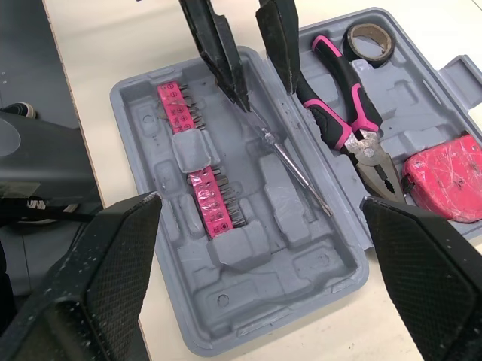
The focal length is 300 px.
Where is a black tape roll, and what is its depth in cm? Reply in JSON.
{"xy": [372, 31], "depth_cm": 25.7}
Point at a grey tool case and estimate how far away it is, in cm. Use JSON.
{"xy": [238, 285], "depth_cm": 18.5}
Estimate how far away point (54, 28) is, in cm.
26.5
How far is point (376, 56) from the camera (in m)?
0.249
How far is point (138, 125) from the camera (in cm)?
22.4
